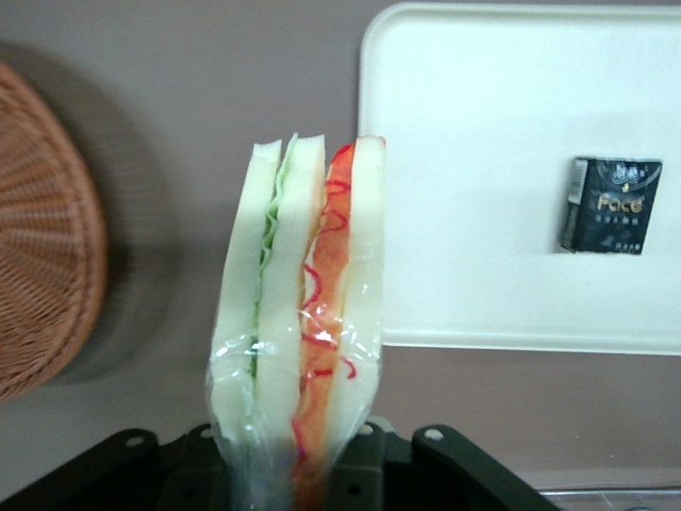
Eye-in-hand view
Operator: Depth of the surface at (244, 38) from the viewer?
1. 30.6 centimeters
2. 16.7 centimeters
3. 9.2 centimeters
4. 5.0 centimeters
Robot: 1.
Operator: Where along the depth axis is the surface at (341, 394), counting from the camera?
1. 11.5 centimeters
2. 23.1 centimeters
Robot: 1.
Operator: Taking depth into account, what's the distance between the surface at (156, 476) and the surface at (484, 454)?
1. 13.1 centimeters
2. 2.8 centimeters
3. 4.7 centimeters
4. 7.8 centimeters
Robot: 4.
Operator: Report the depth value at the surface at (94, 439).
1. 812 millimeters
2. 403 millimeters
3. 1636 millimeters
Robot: 2.
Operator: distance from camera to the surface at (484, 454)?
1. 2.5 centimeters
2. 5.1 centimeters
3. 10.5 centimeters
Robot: 3.
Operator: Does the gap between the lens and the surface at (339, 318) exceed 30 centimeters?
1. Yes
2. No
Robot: 2.
